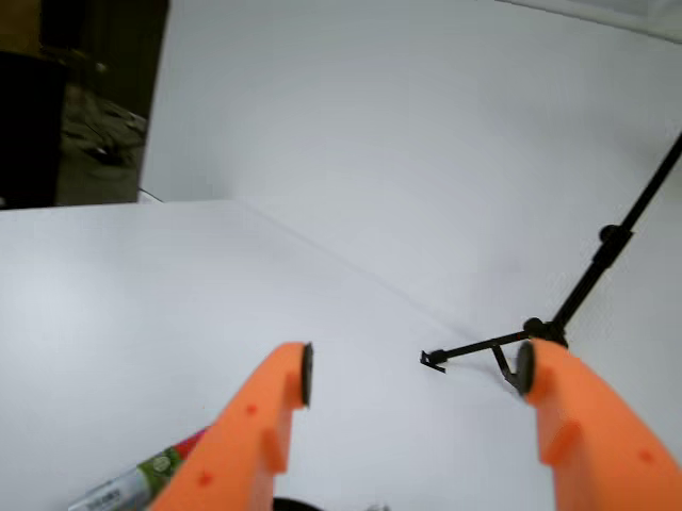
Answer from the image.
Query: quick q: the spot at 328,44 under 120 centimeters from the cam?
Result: yes
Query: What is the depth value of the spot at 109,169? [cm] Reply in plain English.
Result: The spot at 109,169 has a depth from the camera of 263.9 centimeters.
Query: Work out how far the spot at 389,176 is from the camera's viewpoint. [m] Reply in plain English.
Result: The camera is separated from the spot at 389,176 by 0.563 meters.
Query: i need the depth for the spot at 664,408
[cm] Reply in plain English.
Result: Seen from the camera, the spot at 664,408 lies at a depth of 44.5 centimeters.
